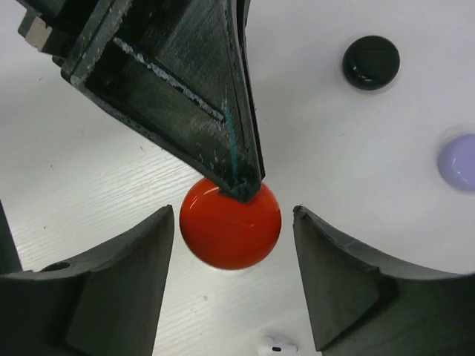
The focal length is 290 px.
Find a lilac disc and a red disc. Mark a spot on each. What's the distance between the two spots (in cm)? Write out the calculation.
Lilac disc: at (457, 155), depth ≈ 24.0 cm
Red disc: at (230, 233), depth ≈ 13.1 cm
Difference across the image ≈ 19.3 cm
Depth difference = 24.0 - 13.1 = 10.9 cm
Distance = sqrt(difference across the image^2 + depth difference^2) = sqrt(19.3^2 + 10.9^2) = 22.2 cm
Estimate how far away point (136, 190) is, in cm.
27.0
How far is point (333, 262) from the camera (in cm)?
9.0
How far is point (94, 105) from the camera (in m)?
0.283
